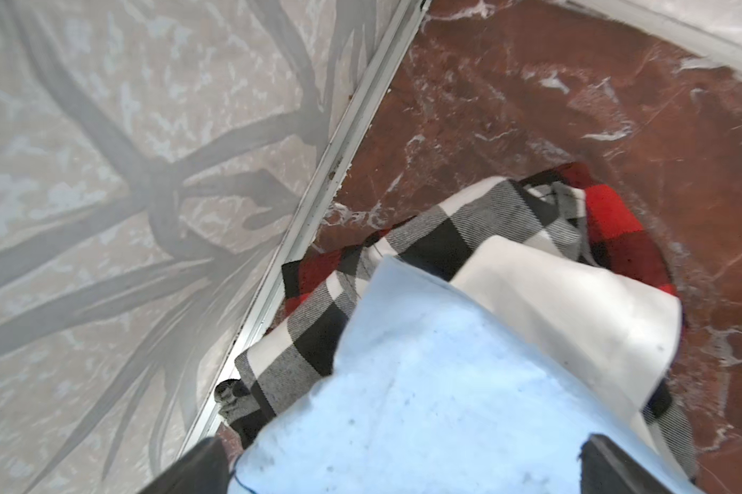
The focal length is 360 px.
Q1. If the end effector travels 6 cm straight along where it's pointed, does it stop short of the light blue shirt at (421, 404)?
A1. No

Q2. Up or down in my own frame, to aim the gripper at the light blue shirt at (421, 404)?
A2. down

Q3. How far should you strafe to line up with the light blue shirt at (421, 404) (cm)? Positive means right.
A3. 0.7

